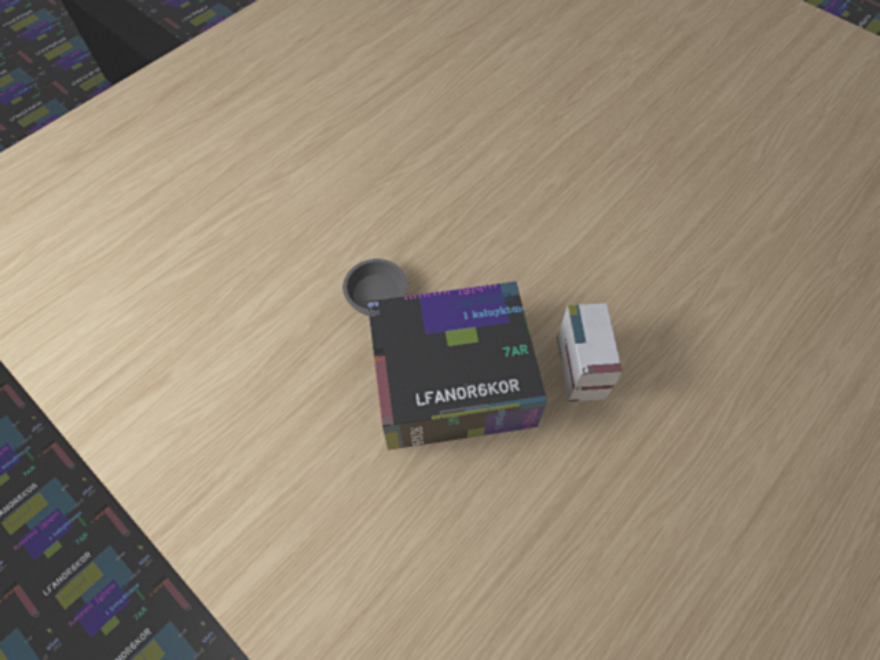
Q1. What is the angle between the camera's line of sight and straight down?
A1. 29°.

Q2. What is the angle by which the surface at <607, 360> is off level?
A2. 0°.

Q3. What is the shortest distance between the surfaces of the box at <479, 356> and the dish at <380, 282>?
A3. 1 cm.

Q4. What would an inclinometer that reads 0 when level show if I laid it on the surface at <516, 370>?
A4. 0°.

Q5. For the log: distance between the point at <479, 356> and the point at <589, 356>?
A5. 8 cm.

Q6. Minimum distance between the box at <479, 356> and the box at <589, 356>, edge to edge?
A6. 3 cm.

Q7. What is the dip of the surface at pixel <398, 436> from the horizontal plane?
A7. 90°.

